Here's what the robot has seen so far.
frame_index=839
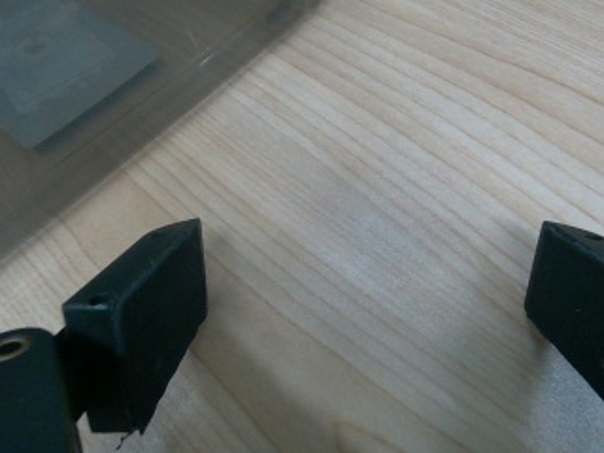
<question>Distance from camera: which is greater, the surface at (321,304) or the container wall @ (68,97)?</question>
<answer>The container wall @ (68,97)</answer>
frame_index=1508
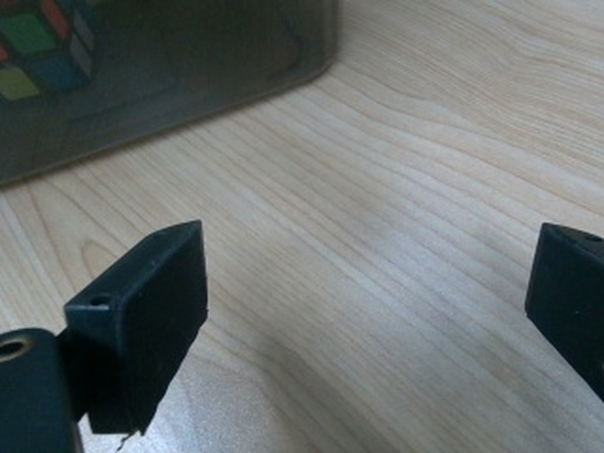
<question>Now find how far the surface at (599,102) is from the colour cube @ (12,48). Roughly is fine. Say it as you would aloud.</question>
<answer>Twenty centimetres</answer>
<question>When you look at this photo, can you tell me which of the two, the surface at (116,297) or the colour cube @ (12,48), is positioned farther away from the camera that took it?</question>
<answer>The colour cube @ (12,48)</answer>
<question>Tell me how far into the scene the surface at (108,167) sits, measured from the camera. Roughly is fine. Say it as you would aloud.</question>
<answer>Seventeen centimetres</answer>
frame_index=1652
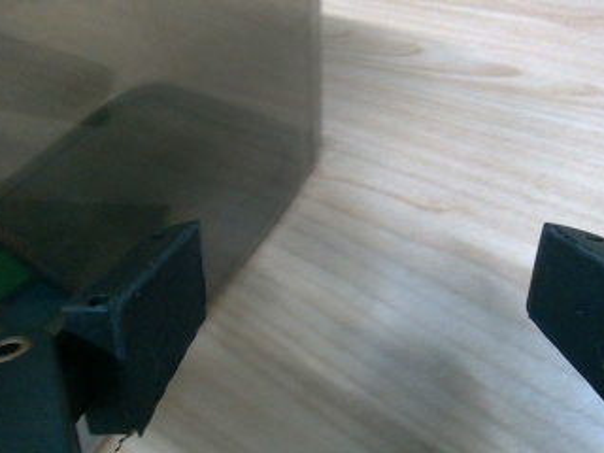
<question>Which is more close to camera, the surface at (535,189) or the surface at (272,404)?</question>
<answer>The surface at (272,404)</answer>
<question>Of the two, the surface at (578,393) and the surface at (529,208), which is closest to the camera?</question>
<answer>The surface at (578,393)</answer>
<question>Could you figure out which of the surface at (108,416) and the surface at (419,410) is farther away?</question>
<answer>The surface at (419,410)</answer>
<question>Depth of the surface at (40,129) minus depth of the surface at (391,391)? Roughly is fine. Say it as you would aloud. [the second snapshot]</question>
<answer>Four centimetres</answer>
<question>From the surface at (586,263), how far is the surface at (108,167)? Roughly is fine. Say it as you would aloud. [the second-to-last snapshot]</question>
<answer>Sixteen centimetres</answer>
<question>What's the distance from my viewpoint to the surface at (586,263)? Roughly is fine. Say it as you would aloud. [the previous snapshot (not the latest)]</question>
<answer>Seven centimetres</answer>
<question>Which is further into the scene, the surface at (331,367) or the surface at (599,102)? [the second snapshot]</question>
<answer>The surface at (599,102)</answer>
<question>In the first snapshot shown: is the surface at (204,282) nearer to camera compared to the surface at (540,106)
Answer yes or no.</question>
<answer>Yes</answer>
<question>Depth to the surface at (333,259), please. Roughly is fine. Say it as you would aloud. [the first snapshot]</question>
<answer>Eleven centimetres</answer>
